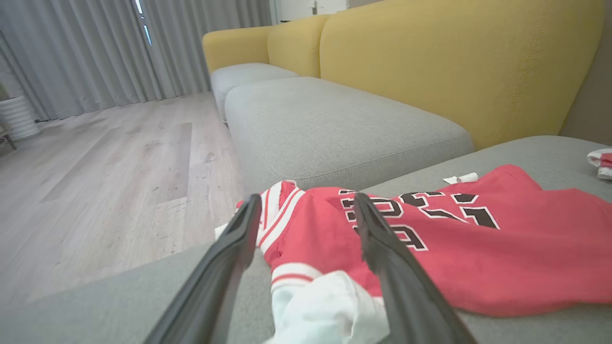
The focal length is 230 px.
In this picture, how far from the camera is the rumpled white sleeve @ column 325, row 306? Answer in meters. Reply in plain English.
The rumpled white sleeve @ column 325, row 306 sits about 0.151 metres away.
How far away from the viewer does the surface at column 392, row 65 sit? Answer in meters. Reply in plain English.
0.872 metres, roughly.
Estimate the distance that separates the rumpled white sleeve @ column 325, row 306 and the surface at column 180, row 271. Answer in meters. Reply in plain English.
About 0.183 metres.
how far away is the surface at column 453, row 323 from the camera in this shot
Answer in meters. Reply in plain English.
About 0.056 metres from the camera.
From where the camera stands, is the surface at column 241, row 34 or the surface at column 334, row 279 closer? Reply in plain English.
The surface at column 334, row 279 is closest.
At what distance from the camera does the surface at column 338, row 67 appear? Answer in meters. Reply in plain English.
Looks like 1.243 metres.
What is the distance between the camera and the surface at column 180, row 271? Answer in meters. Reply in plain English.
Its depth is about 0.253 metres.
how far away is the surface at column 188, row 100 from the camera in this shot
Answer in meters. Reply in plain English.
It's about 2.696 metres away.
